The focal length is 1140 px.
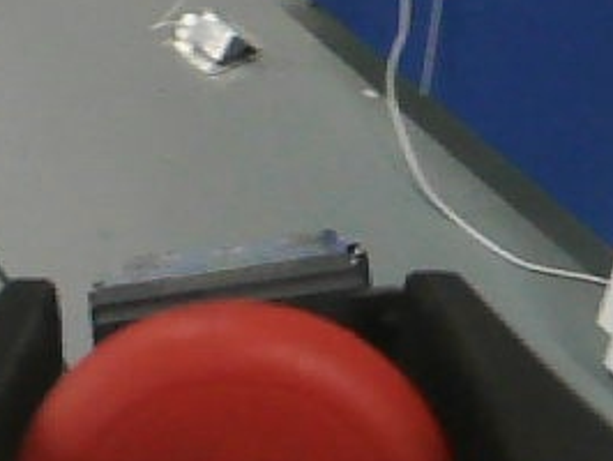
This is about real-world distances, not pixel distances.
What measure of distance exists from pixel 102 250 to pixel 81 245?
30 millimetres

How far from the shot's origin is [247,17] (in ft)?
6.24

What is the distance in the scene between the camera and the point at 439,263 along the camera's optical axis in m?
1.55

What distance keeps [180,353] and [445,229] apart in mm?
1512

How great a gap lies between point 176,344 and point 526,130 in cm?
146.3

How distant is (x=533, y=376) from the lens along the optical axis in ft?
0.33

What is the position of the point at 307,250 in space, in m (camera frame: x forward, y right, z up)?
(0.134, 0.000, -0.002)

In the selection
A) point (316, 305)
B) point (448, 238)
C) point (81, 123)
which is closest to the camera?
point (316, 305)

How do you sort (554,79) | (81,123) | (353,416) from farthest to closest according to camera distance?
1. (81,123)
2. (554,79)
3. (353,416)

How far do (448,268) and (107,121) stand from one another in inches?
21.77

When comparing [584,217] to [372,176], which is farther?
[372,176]

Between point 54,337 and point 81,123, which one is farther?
point 81,123

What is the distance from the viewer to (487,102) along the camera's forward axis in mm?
1559

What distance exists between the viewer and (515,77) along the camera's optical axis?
1.49 metres

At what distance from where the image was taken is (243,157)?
5.460 ft

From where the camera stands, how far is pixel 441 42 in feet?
5.18

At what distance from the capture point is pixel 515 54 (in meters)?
1.46

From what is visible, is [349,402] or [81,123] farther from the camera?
[81,123]

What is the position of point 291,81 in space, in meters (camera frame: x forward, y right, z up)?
(1.791, -0.023, 0.233)

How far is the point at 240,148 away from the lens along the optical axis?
1680mm

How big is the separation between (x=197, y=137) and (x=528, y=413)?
5.294ft

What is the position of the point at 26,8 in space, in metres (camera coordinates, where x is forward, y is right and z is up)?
(1.889, -0.476, 0.375)

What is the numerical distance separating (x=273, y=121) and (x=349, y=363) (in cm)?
164.0
